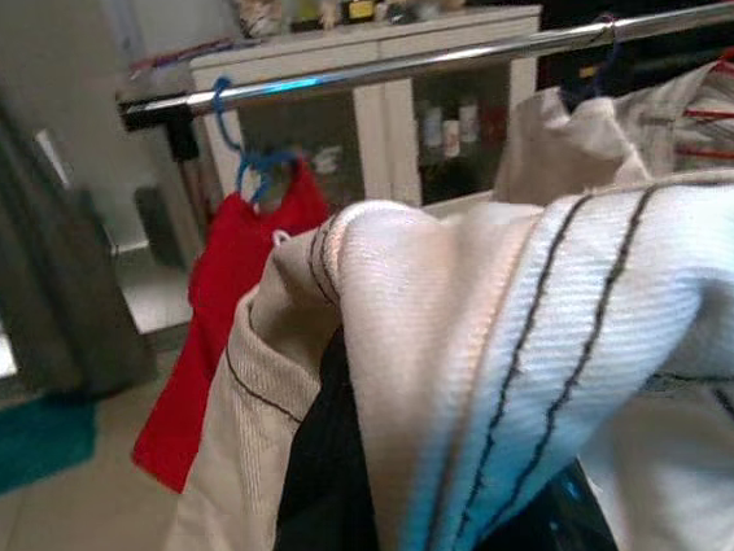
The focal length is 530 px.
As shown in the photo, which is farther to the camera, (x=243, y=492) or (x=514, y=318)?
(x=243, y=492)

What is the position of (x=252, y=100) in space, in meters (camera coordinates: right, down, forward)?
(-0.107, -0.164, 0.496)

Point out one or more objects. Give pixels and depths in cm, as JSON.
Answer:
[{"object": "cloth", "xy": [533, 313], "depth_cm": 5.5}]

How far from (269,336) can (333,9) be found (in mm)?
1187

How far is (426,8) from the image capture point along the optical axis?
42.71 inches

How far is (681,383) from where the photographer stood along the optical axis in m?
0.064

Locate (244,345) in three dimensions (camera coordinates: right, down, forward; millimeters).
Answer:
(-27, 15, 114)

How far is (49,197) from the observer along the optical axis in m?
1.127

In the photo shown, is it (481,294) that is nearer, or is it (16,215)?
(481,294)

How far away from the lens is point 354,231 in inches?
3.01

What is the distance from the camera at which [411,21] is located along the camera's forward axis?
105.4cm

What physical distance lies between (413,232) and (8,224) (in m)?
1.279

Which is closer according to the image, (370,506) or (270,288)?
(370,506)

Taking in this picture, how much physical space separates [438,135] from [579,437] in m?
1.206

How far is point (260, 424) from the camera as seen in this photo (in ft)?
0.369

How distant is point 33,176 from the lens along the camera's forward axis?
109.6cm

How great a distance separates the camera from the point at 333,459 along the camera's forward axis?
0.064m
